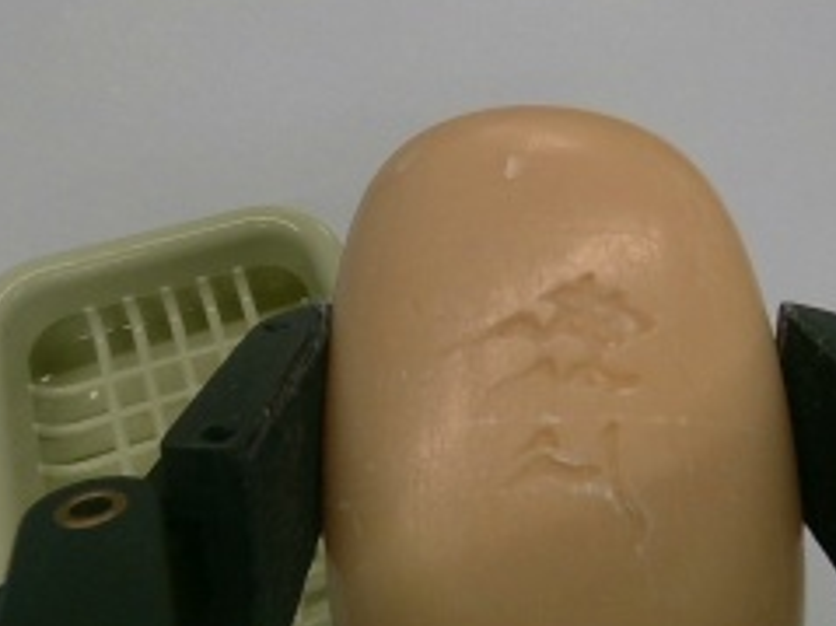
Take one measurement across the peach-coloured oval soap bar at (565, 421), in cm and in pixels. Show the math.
Actual span ≈ 5.1 cm
Edges: (330, 421), (785, 421)
Apparent span = 785 - 330 = 455 px
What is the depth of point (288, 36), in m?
0.260
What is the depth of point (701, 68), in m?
0.276
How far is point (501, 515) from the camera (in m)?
0.074
